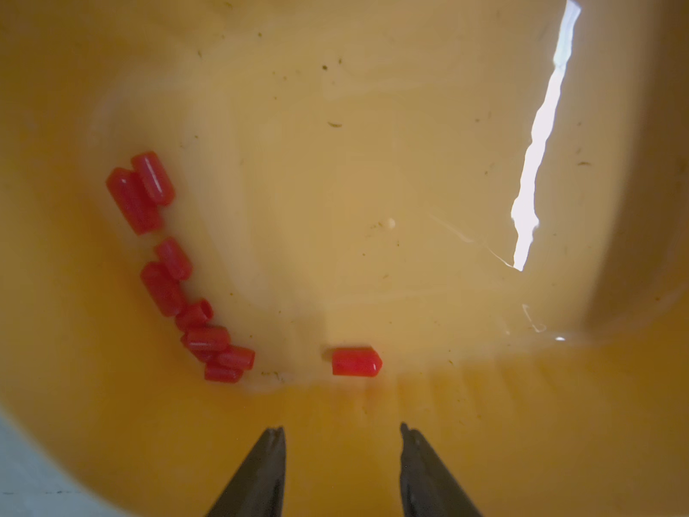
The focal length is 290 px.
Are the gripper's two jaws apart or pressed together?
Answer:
Apart
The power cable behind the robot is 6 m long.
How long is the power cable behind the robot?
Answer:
6 m
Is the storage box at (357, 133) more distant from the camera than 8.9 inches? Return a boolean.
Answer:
False
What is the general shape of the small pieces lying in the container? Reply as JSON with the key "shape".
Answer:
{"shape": "cylindrical"}
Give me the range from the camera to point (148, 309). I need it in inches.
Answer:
4.8 inches.
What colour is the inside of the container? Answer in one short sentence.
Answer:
The inside of the container is yellow-orange.
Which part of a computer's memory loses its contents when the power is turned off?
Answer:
RAM
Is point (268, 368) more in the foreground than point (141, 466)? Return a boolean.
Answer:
False
